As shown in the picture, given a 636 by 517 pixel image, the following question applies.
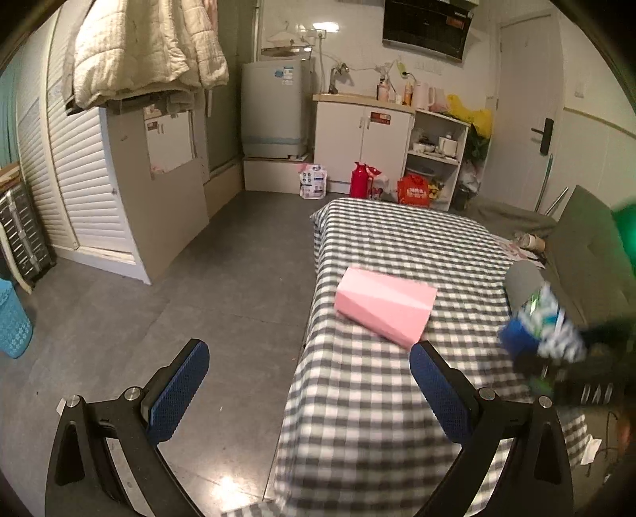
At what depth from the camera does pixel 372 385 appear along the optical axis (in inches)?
8.14

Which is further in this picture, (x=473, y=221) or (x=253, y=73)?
(x=253, y=73)

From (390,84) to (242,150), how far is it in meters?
1.437

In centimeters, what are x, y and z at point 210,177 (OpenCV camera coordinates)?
(-65.6, -63.3, 145.9)

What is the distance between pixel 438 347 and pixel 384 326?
0.080 metres

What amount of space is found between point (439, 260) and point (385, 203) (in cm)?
21.8

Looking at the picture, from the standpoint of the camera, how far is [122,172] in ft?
2.272

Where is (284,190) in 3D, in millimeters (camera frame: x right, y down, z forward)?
(-192, -658, 1906)

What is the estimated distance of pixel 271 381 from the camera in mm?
731

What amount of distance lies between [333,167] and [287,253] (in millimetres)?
970

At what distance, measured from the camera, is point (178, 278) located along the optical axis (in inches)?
41.84

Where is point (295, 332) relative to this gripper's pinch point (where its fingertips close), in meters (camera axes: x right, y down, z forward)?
(-0.049, 0.190, 0.756)

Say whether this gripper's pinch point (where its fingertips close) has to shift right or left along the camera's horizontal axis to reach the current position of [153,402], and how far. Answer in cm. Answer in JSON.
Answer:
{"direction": "left", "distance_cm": 5.0}

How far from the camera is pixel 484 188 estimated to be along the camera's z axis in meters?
1.704

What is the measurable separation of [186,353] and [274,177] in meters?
1.947

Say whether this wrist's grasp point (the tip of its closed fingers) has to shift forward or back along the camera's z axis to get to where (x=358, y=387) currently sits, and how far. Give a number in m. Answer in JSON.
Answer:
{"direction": "forward", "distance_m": 0.075}

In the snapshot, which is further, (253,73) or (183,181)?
(253,73)

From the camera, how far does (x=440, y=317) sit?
273 mm

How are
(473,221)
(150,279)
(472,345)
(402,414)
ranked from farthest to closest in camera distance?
(150,279), (473,221), (472,345), (402,414)

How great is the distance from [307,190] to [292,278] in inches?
37.80

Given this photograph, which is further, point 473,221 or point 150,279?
point 150,279

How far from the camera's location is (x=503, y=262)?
1.233ft

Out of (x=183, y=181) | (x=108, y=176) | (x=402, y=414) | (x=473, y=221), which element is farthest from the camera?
(x=183, y=181)

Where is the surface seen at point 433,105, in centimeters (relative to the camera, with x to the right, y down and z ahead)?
(101.3, -134.3, 144.4)

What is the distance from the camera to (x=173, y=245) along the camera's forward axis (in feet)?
3.784

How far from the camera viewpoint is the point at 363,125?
5.123 ft

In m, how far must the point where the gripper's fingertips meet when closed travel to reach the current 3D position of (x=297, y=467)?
0.121
